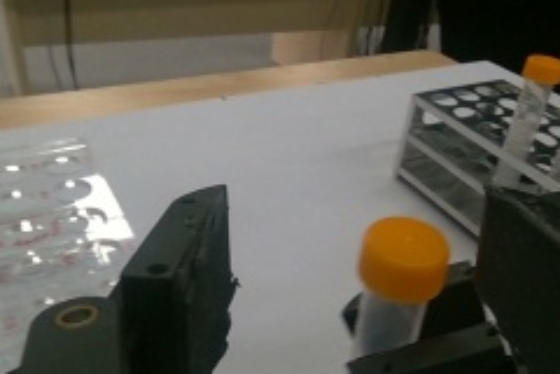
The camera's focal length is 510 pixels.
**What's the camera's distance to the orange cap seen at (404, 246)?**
119 mm

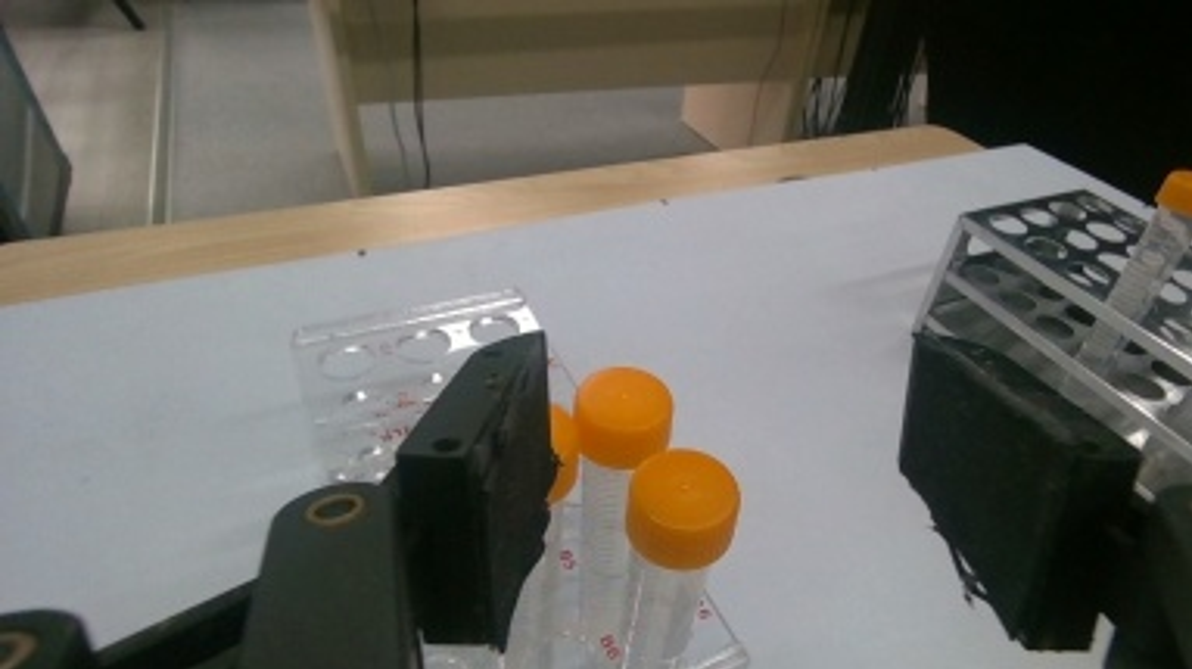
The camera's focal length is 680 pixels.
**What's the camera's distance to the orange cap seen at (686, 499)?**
123 mm

